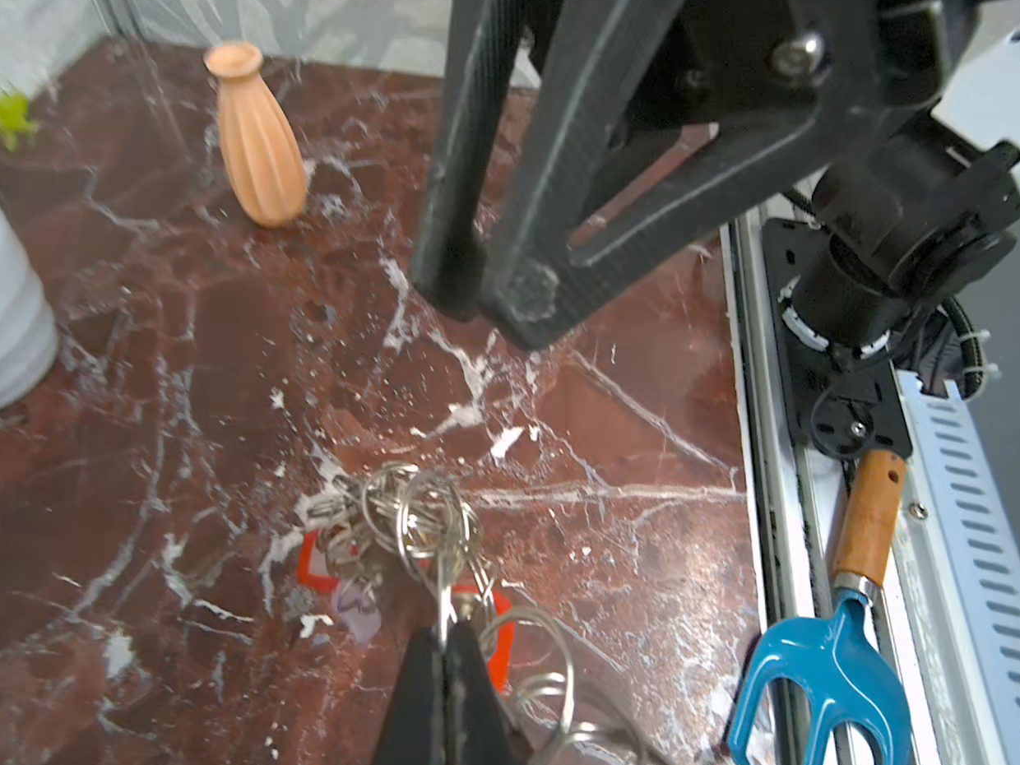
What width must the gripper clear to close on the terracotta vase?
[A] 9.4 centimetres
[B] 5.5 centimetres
B
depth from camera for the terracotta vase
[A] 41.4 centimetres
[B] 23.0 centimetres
A
